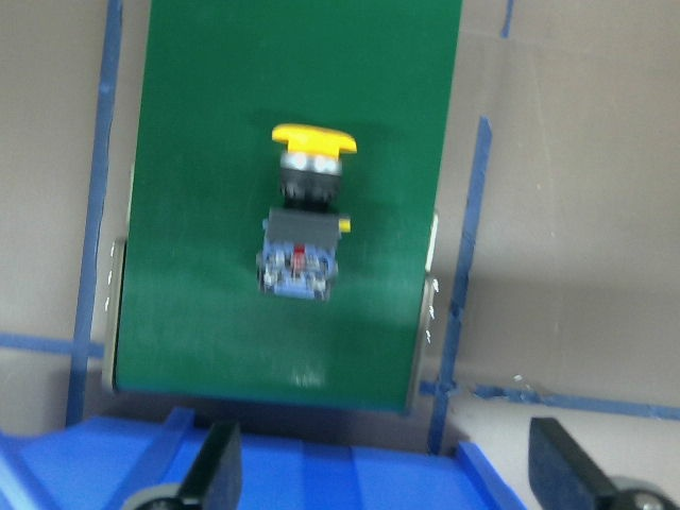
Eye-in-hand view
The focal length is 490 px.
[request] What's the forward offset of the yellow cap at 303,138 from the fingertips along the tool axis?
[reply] About 8.2 cm along the axis.
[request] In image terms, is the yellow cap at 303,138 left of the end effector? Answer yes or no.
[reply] yes
